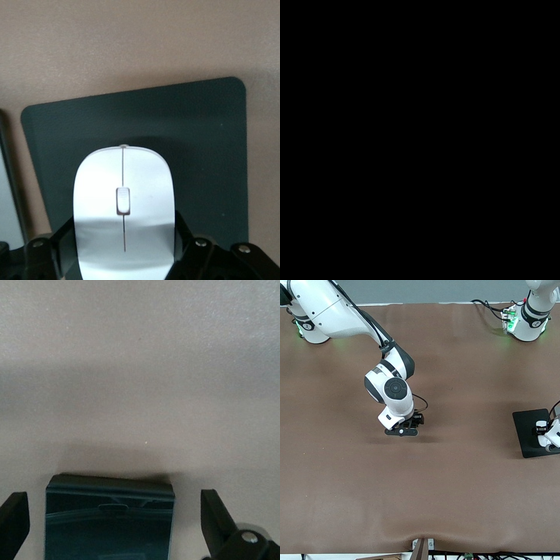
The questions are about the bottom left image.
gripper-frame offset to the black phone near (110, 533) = 0 cm to the left / 2 cm down / 1 cm back.
